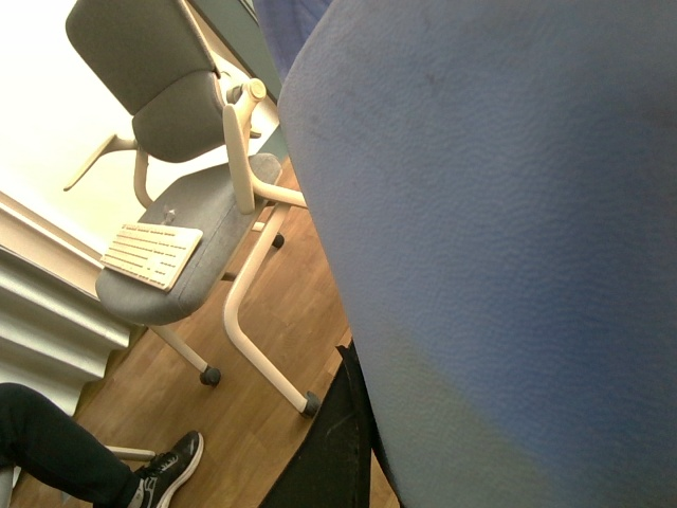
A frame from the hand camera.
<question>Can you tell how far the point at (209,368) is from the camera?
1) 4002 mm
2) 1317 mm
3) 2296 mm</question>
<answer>2</answer>
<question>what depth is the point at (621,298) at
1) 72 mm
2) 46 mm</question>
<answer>1</answer>
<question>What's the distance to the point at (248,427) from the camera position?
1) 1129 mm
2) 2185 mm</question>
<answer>1</answer>
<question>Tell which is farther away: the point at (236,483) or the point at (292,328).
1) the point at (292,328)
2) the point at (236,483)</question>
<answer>1</answer>
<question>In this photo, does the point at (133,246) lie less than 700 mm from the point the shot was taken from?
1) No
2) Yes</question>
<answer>1</answer>
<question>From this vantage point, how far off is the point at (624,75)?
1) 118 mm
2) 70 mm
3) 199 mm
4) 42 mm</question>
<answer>2</answer>
